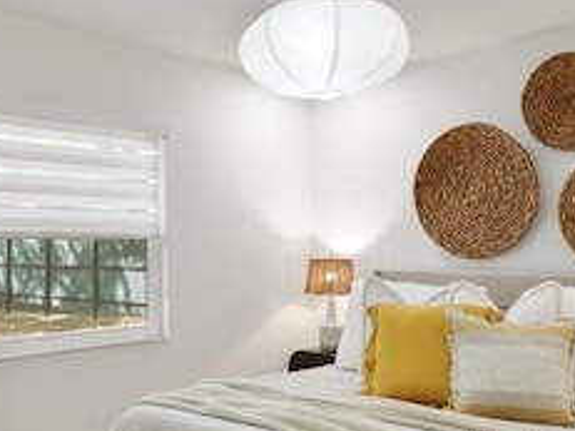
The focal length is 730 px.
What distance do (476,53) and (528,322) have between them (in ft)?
5.79

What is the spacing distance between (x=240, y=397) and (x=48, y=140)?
1.70 m

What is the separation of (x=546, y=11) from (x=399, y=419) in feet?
7.18

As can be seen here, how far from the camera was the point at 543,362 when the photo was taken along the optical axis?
2.80 meters

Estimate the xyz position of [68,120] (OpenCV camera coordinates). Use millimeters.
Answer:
(-1149, -491, 3782)

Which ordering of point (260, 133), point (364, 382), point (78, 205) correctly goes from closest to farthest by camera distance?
1. point (364, 382)
2. point (78, 205)
3. point (260, 133)

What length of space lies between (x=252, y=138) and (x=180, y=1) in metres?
1.45

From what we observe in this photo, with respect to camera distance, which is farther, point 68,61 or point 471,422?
point 68,61

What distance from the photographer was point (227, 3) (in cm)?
344

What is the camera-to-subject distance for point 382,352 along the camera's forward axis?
3.14m

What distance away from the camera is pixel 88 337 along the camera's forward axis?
387 cm

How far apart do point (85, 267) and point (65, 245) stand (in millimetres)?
177

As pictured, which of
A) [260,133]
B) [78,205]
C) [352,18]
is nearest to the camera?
[352,18]

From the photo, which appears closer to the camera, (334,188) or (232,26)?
(232,26)

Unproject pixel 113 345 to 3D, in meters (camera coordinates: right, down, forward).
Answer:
(-0.97, 0.72, 3.98)

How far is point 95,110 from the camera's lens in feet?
12.8

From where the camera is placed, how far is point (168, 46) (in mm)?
4138

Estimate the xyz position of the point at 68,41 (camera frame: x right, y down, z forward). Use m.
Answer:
(-1.15, -0.90, 3.79)

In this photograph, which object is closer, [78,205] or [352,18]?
[352,18]

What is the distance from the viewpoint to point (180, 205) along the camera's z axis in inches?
169

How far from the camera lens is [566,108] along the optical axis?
3955 millimetres

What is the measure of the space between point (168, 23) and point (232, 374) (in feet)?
7.08

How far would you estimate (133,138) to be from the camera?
4.11 m
